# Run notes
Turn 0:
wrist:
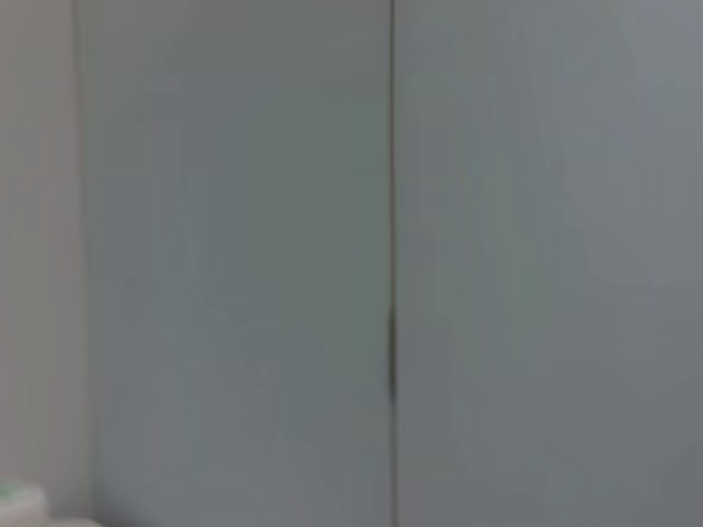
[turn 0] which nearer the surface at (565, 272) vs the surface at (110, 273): the surface at (565, 272)
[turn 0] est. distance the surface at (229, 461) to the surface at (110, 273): 208 millimetres
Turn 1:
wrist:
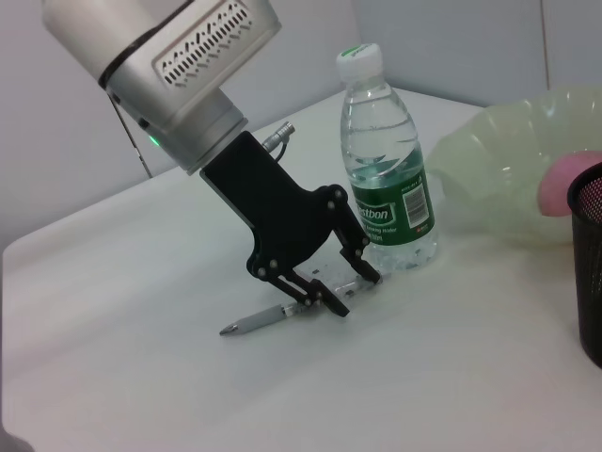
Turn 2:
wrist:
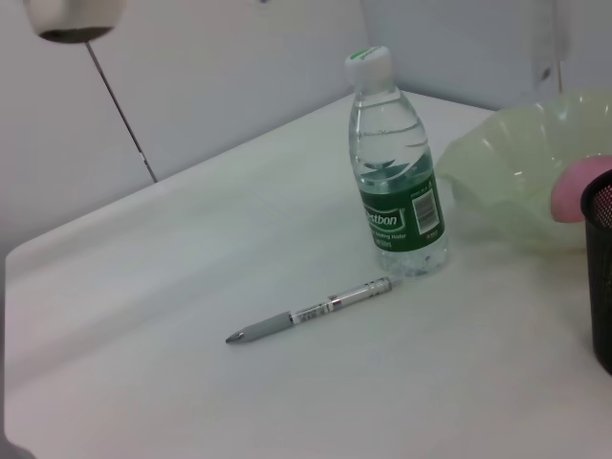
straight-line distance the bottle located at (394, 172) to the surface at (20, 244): 586 millimetres
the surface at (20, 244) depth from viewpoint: 787 millimetres
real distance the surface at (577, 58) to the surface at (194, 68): 491 millimetres
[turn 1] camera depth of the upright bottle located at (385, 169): 420 millimetres
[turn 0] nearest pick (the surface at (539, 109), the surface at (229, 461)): the surface at (539, 109)
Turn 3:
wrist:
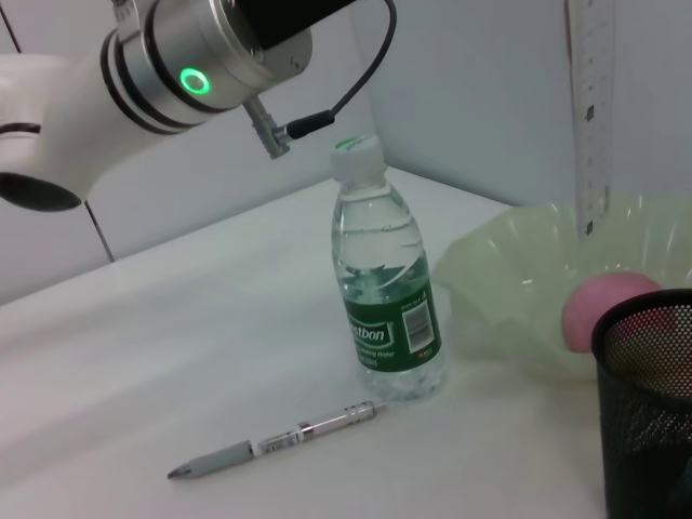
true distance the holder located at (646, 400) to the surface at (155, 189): 667 millimetres
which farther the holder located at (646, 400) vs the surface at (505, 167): the surface at (505, 167)
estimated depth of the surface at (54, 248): 765 millimetres
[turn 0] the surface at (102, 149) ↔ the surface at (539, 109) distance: 444 millimetres
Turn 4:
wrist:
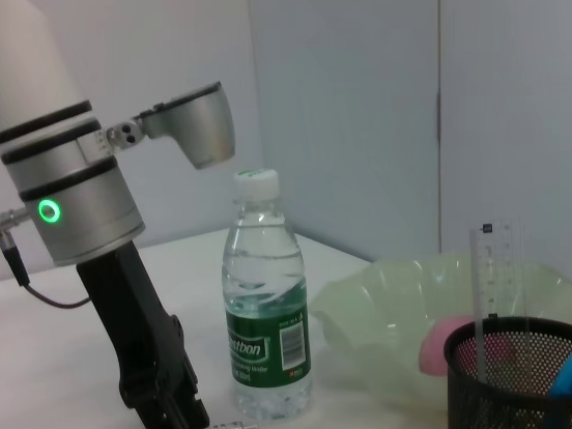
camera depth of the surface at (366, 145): 725 millimetres
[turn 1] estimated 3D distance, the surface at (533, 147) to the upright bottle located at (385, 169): 202 millimetres
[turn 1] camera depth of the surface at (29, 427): 438 millimetres
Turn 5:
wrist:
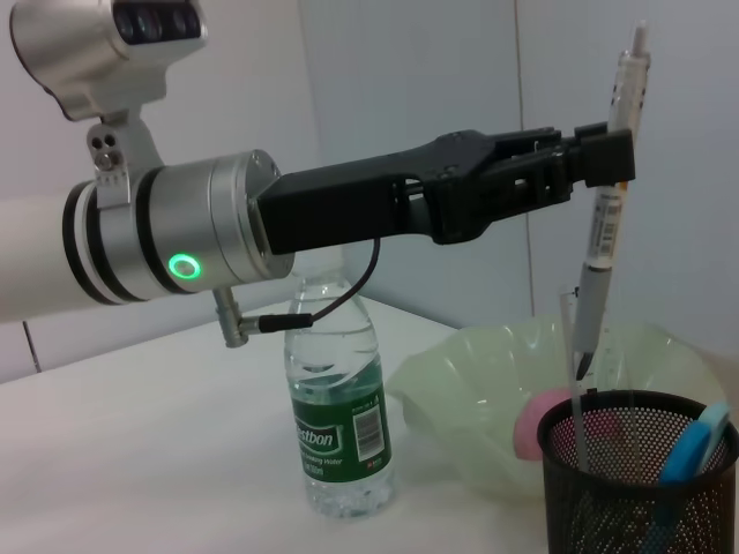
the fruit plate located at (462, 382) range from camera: 553 millimetres
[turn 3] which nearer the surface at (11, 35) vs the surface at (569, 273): the surface at (569, 273)
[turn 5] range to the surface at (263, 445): 555 millimetres
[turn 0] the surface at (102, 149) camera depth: 772 millimetres
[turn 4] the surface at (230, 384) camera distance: 506 millimetres
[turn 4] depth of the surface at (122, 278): 358 millimetres
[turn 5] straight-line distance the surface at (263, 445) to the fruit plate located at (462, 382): 166 millimetres
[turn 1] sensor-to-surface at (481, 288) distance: 426 millimetres
